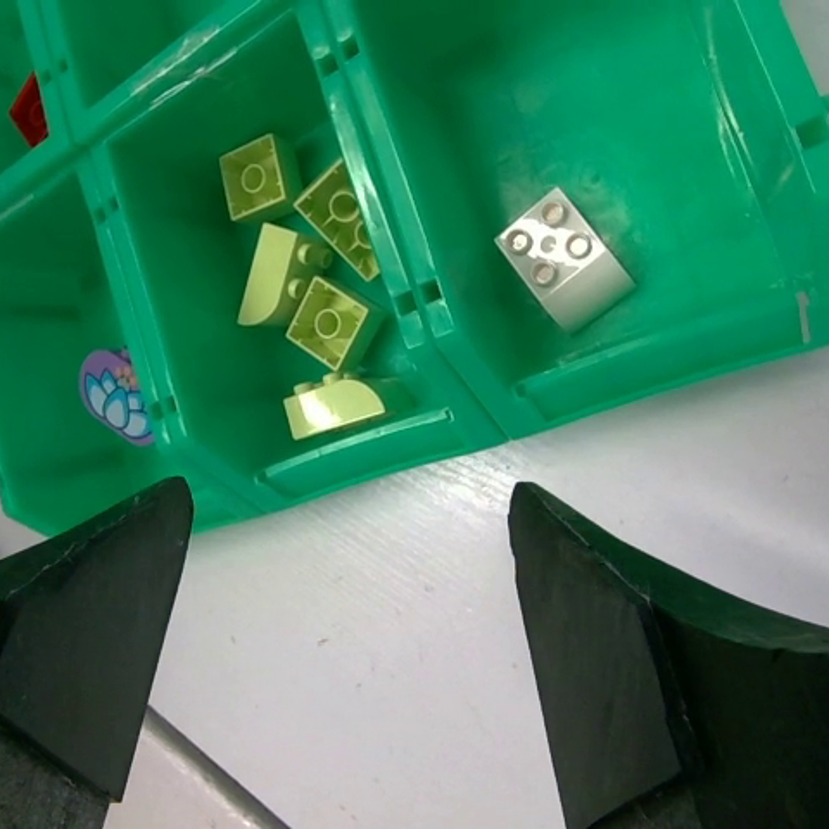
Query: How much does the white brick measure along its longest side in cm? Digits only.
Result: 4.9
Query: Does the white brick measure wider than 2cm across? Write 1 for yes and 0 for no.
Result: 1
Query: At what distance from the camera does the white brick appear in cm? Digits only.
Result: 25.9
